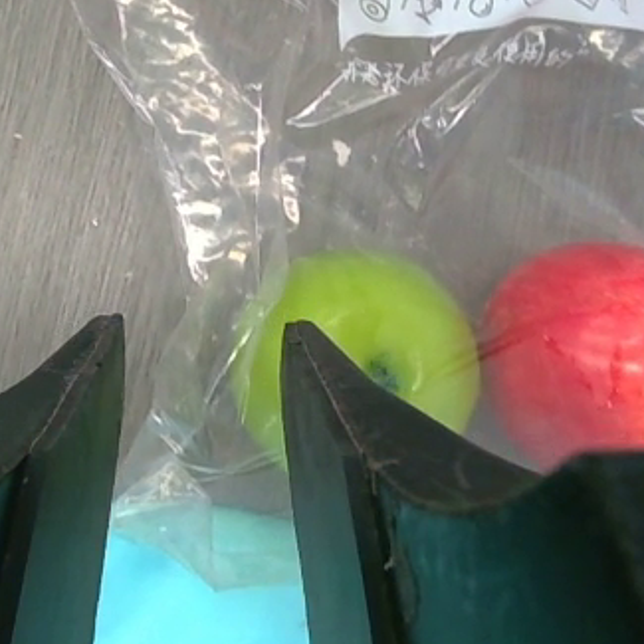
**Question:** In a frame centered on the red fruit at pixel (611, 347) with image x pointing right, is the x coordinate of the green apple negative or positive?
**Answer:** Negative

**Question:** Suppose the green apple gets towed away from the red fruit at pixel (611, 347). Which side of the green apple is at the front, left or right?
**Answer:** Left

